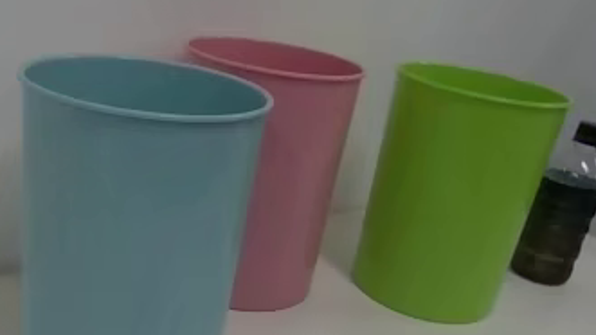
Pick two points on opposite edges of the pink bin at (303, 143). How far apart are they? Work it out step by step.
True size ≈ 21.4 cm
Edges: (272, 42), (311, 274)
Size in the image = √((311 − 272)² + (274 − 42)²) = 235 px
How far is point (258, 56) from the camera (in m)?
0.64
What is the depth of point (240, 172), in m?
0.42
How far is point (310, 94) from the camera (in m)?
0.52
